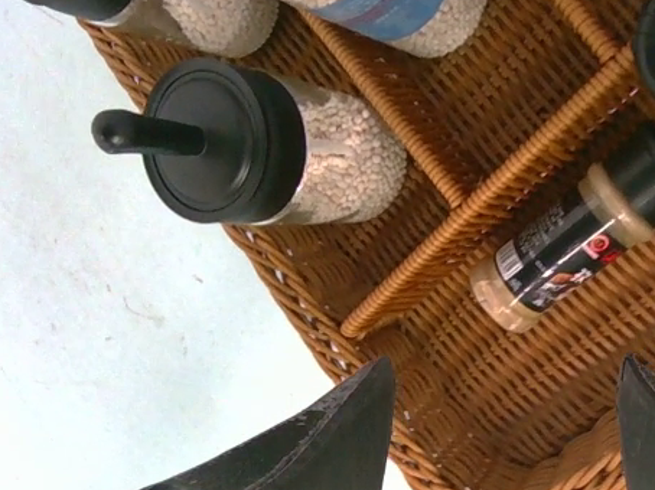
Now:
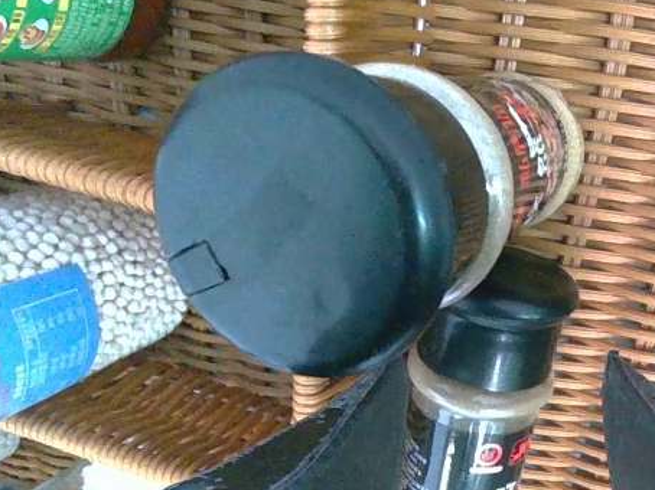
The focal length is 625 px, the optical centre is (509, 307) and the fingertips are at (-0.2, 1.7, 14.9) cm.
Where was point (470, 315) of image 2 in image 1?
out of view
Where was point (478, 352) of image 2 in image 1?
[644, 180]
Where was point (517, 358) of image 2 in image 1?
out of view
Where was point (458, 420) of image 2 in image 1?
[600, 209]
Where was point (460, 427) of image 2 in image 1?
[596, 214]
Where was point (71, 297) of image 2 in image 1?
out of view
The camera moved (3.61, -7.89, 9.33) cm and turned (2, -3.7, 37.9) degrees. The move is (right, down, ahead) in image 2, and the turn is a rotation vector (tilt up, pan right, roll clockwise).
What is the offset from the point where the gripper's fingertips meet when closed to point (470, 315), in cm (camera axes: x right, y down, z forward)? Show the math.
Same point in image 1: out of view, so can't triangulate
Depth ≈ 14.5 cm
Right of the camera = (x − centre x) × depth / focal length = (470 − 509) × 14.5 / 625 = -0.9 cm
Down from the camera = (y − centre y) × depth / focal length = (315 − 307) × 14.5 / 625 = 0.2 cm
Offset = (right, down, depth) − fingertips = (-0.9, 0.2, 14.5) − (-0.2, 1.7, 14.9) = (-0.7, -1.5, -0.4) cm
Between the fingers? maybe
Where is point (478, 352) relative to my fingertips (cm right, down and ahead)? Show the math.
Same point in image 1: (644, 180)
Lens distortion: small
With the camera's turn undone = (644, 180) rotated by (-2, 3.7, -37.9) degrees = (582, 131)
Disparity in y = 131 − 352 = -221 px
Pixels from centre = 131 − 307 = -176 px
Depth = (focal length × move down − pixels from centre × move ahead) / disparity = (625 × (-7.89) − (-176) × 9.33) / (-221) = (-4931.25 − (-1642.08)) / (-221) = -3289.17 / (-221) = 14.9 cm
Right of the camera = (x − centre x) × depth / focal length = (478 − 509) × 14.9 / 625 = -0.7 cm
Down from the camera = (y − centre y) × depth / focal length = (352 − 307) × 14.9 / 625 = 1.1 cm
Offset = (right, down, depth) − fingertips = (-0.7, 1.1, 14.9) − (-0.2, 1.7, 14.9) = (-0.5, -0.6, 0.0) cm
Between the fingers? yes
